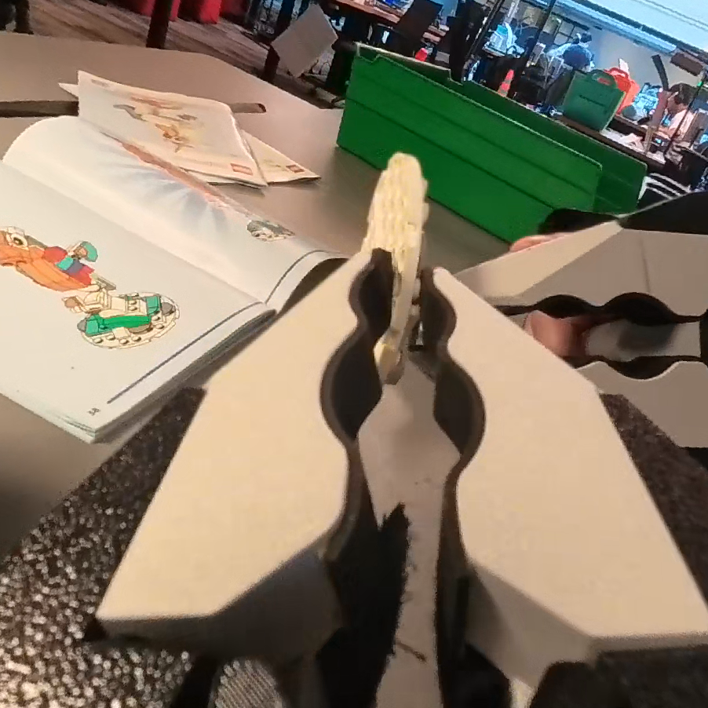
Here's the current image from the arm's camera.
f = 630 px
Check which of the surface at column 574, row 625 and the surface at column 380, row 308 is farther from the camera.
=> surface at column 380, row 308
the surface at column 465, row 610 vs the surface at column 82, row 476, which is further away
=> surface at column 82, row 476
From where this photo was taken, how far away is the surface at column 479, row 638 (m)?
=> 0.076
Checking: how far is the surface at column 527, row 451 from my camera right now (m)?
=> 0.083
Camera distance of the surface at column 141, row 447 (m)?
=> 0.088
Determine the distance from the surface at column 527, row 451 to the surface at column 380, row 308. Give it in m.
=> 0.054
